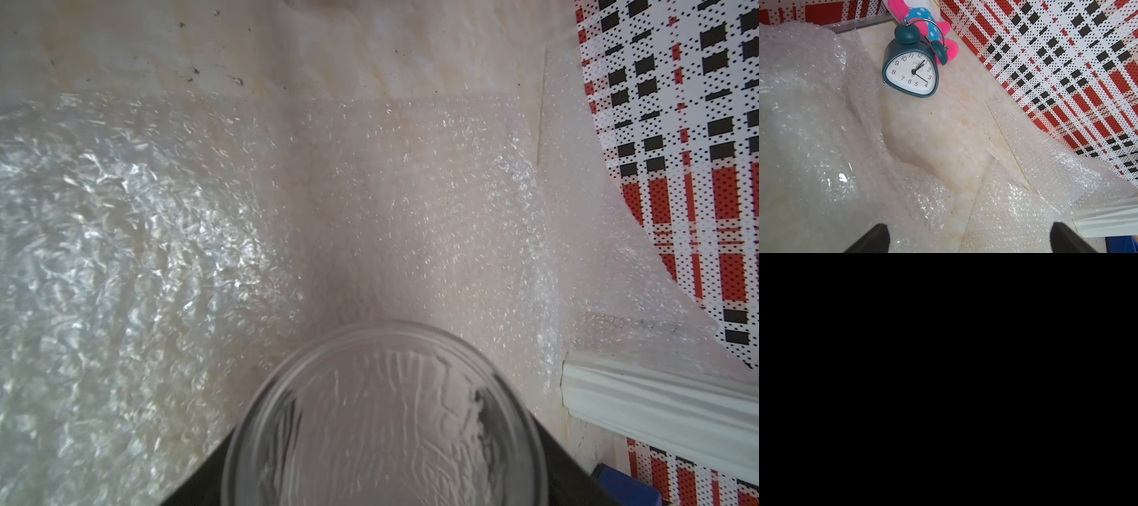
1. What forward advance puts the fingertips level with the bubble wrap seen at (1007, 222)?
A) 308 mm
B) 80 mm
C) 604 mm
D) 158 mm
D
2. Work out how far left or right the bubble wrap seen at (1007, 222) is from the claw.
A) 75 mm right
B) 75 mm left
A
